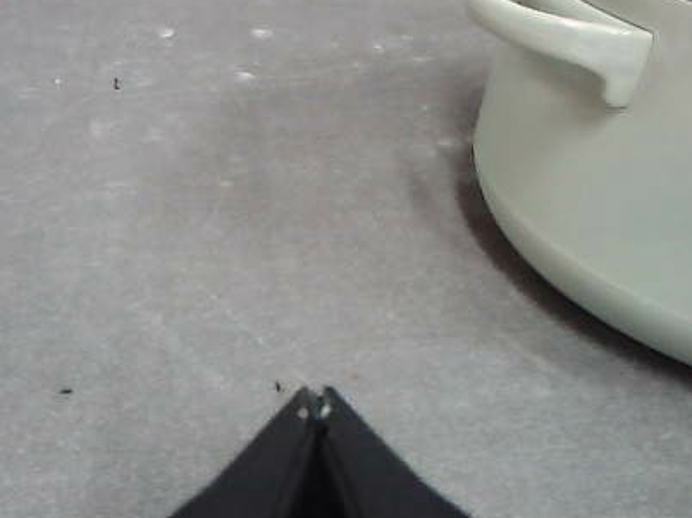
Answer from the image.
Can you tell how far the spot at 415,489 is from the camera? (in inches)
3.7 in
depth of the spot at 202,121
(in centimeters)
42.4 cm
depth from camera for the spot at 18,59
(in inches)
18.4 in
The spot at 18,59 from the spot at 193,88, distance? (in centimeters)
11.1 cm
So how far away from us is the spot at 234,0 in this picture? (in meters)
0.580 m
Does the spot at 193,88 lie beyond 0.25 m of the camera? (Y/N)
Y
